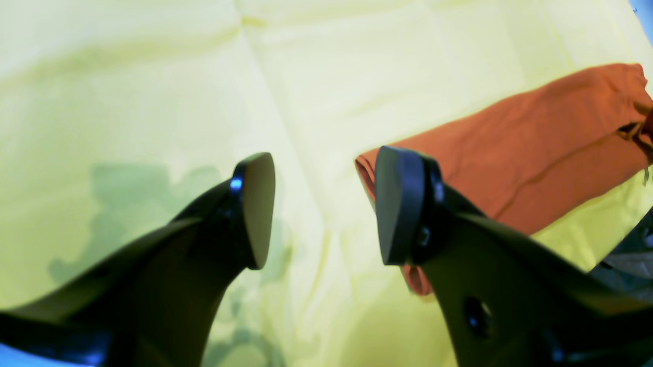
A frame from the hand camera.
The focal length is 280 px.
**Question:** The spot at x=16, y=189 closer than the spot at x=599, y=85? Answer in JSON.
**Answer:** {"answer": true}

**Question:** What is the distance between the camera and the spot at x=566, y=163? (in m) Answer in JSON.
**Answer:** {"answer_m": 0.344}

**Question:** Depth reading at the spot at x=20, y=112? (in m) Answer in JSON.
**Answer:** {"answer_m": 0.198}

